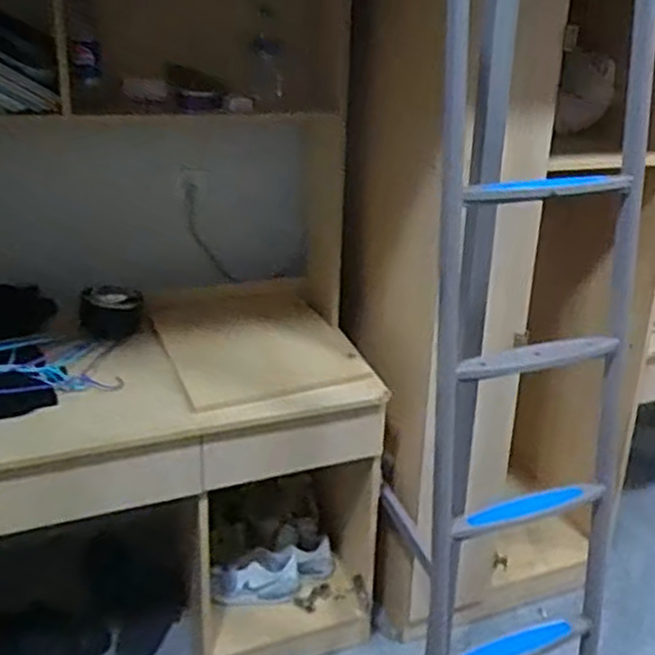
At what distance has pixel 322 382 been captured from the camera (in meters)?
1.591

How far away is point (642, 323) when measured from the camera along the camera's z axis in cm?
169.2

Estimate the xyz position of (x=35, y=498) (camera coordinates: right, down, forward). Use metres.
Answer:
(-0.545, 0.315, 1.473)

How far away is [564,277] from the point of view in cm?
158.5

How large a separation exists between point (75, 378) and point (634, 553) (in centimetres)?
153.1

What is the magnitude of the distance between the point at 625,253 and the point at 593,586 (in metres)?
0.611

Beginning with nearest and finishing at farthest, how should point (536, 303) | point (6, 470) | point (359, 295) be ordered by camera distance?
point (6, 470) → point (536, 303) → point (359, 295)

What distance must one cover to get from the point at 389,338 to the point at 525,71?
30.38 inches

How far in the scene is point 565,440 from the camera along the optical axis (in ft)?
6.650

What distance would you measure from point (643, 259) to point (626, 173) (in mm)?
676

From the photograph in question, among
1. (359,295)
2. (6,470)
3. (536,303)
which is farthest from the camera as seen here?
(359,295)

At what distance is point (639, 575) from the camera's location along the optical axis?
196.1cm

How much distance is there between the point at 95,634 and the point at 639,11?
1779mm

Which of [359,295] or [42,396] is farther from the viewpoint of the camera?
[359,295]

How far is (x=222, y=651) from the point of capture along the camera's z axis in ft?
5.980

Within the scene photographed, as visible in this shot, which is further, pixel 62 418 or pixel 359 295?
pixel 359 295

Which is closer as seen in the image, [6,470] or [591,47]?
[6,470]

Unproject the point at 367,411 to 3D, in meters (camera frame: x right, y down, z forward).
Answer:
(0.090, 0.178, 1.601)

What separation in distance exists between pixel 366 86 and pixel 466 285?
24.81 inches

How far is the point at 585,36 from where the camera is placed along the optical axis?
1.626 metres

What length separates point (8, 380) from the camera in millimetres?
1552

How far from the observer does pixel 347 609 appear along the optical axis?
6.125 feet

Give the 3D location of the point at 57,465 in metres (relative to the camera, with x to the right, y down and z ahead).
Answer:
(-0.505, 0.255, 1.468)
